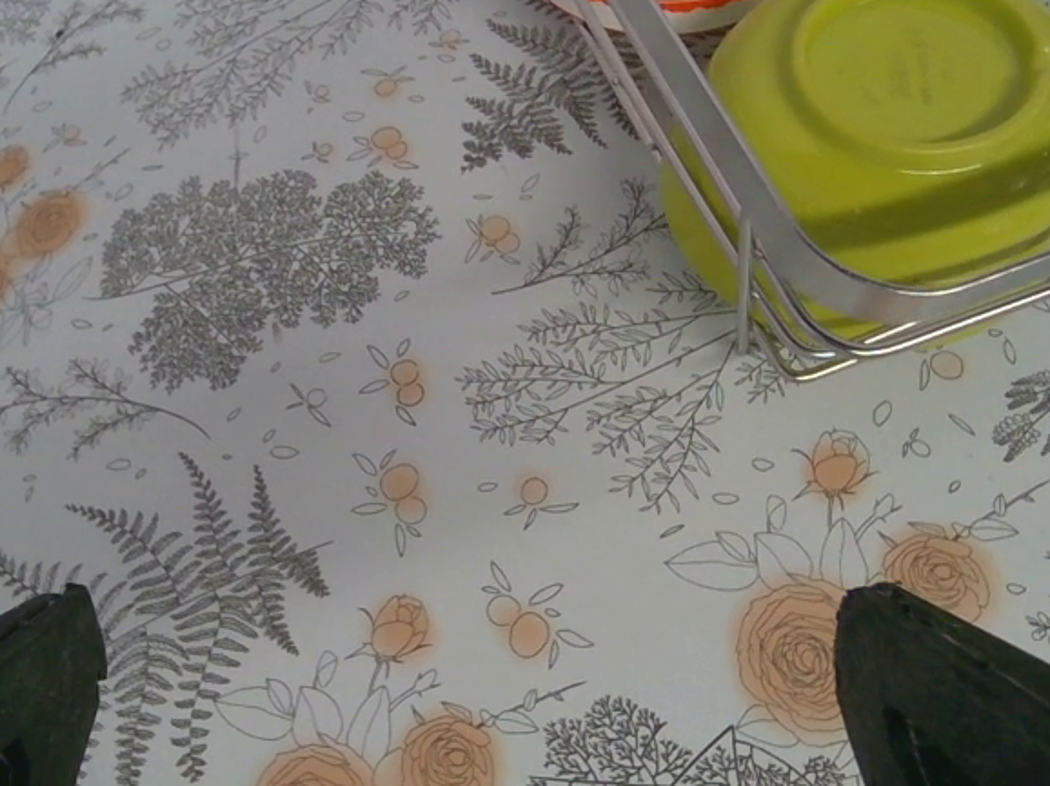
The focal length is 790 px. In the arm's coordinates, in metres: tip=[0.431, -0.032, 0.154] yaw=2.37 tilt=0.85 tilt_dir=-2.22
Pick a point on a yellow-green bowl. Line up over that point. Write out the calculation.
Yellow-green bowl: at (901, 78)
Where the gripper would land: (536, 661)
Gap right in the image ≈ 0.101 m
Gap up in the image ≈ 0.130 m
Image right, in the arm's axes = (cos(yaw), sin(yaw)) = (cos(2.37), sin(2.37)) = (-0.717, 0.697)
Image up, in the arm's axes = (-sin(yaw), cos(yaw)) = (-0.697, -0.717)
Move = gap right * image right + gap up * image up = 0.101 * (-0.717, 0.697) + 0.130 * (-0.697, -0.717) = (-0.163, -0.023) m
New position = tip + move = (0.431, -0.032) + (-0.163, -0.023) = (0.268, -0.055) m
Distance to move = sqrt((-0.163)^2 + (-0.023)^2) = 0.165 m
Already lined up (within 0.02 m)? 0.165 >= 0.02, so no
